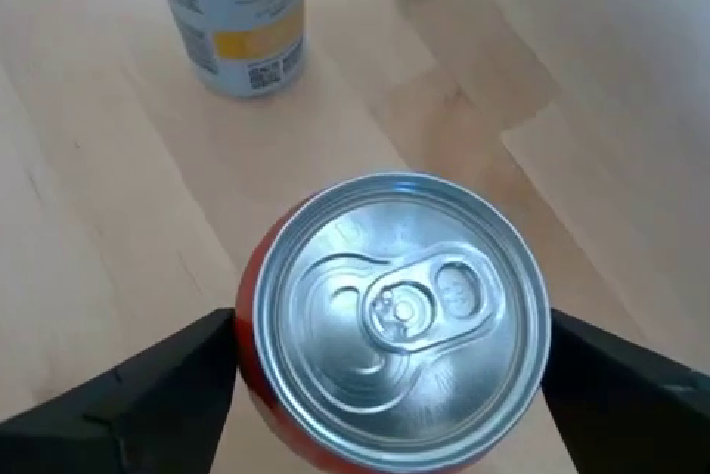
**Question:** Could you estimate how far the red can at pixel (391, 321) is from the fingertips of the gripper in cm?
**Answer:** around 2.4 cm

